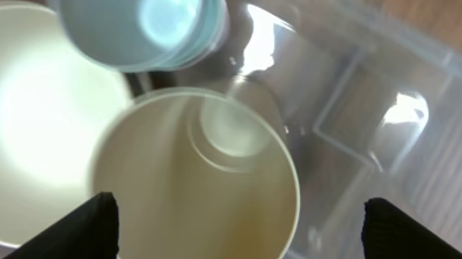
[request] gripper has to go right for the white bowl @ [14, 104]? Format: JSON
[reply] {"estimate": false}
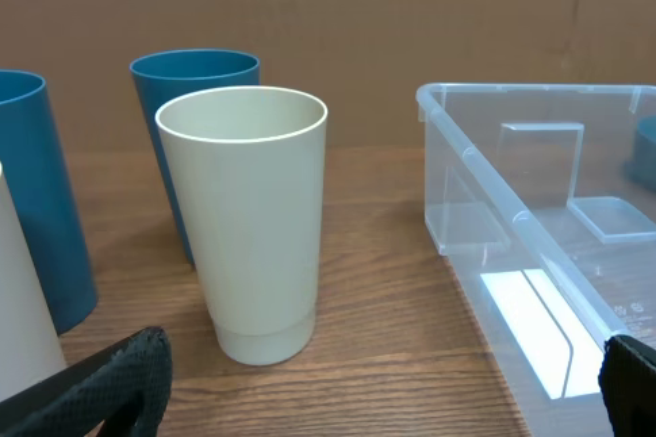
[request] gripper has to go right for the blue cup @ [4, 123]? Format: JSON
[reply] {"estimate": false}
